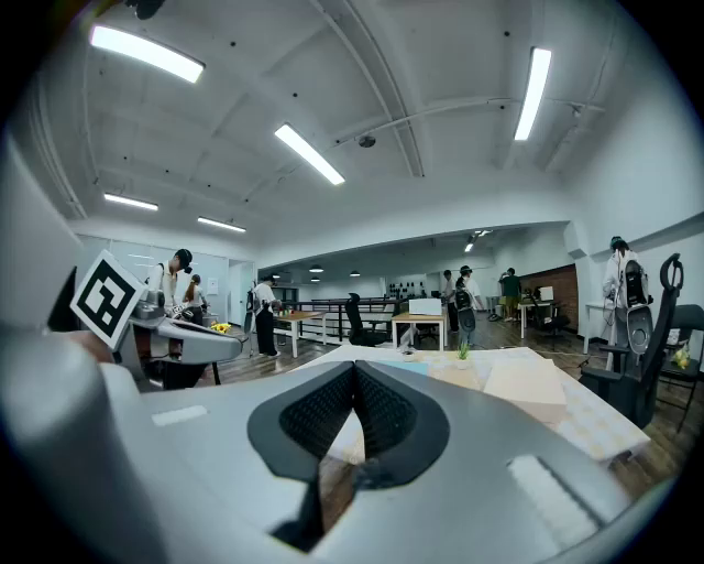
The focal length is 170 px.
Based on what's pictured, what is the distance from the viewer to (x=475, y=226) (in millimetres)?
2343

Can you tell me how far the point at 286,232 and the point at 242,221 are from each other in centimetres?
161.8

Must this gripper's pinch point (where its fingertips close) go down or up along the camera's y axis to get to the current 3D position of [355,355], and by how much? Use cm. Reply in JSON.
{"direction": "down", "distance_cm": 39.1}

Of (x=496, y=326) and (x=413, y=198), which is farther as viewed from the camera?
(x=496, y=326)

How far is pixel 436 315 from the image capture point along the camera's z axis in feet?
7.533

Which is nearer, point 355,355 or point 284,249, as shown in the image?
point 355,355

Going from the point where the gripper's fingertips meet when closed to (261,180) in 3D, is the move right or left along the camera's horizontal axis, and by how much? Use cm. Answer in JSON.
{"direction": "left", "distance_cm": 204.5}

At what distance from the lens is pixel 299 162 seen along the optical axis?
2.716 meters

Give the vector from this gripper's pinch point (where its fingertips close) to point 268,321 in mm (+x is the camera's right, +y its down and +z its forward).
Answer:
(-1685, 755, 2935)

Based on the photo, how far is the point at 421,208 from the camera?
9.200 ft

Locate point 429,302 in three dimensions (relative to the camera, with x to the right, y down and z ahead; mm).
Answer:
(1151, 339, 2419)

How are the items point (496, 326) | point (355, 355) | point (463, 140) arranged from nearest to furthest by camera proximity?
point (355, 355) < point (463, 140) < point (496, 326)

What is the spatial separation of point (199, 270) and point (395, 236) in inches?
196.71

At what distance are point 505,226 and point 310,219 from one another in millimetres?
4176

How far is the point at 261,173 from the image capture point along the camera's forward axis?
2873mm

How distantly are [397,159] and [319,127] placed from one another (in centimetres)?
147.5

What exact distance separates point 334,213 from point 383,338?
2911 mm

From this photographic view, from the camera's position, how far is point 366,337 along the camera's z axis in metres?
2.449

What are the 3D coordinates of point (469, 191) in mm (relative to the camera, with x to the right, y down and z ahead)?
(2019, -1570, 2391)

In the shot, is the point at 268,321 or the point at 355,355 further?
the point at 268,321

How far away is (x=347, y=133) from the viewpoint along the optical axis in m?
2.058

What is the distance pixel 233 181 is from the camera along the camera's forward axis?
2908 mm

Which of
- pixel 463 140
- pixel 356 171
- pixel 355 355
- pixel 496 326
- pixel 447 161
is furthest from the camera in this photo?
pixel 496 326

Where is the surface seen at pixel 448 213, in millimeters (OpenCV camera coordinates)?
(1636, -1171, 2575)

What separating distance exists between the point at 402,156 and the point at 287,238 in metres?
3.542

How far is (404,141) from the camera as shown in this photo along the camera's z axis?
81.28 inches

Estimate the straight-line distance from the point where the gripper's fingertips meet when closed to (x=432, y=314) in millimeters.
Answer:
2579
